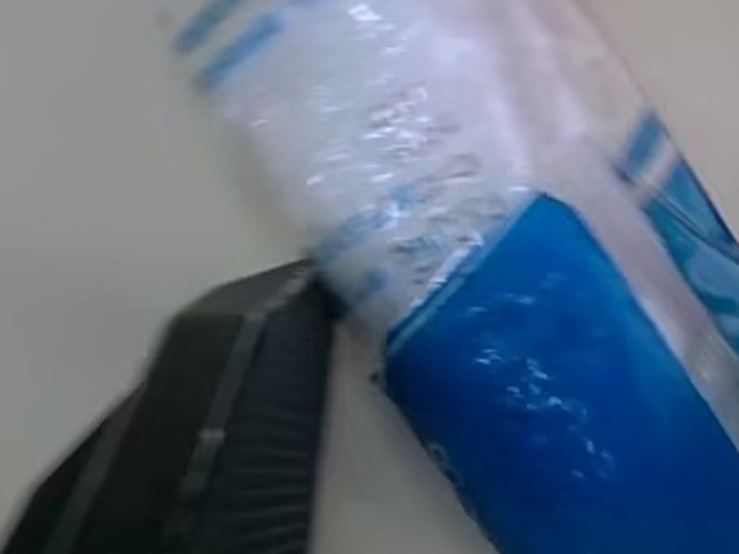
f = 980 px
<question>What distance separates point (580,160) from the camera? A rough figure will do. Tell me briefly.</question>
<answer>95 mm, roughly.</answer>
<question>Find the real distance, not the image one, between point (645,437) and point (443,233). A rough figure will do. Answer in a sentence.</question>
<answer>My estimate is 27 mm.</answer>
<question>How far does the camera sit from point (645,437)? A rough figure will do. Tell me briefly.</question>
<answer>Maybe 89 mm.</answer>
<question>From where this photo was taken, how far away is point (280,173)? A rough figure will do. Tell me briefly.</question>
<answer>Close to 97 mm.</answer>
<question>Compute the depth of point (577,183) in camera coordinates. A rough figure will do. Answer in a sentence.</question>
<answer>I'd say 94 mm.</answer>
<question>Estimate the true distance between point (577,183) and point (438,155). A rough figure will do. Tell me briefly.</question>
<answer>About 14 mm apart.</answer>
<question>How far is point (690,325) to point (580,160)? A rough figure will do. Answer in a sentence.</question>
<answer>It comes to 20 mm.</answer>
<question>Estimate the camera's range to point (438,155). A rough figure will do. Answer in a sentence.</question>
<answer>It's about 92 mm away.</answer>
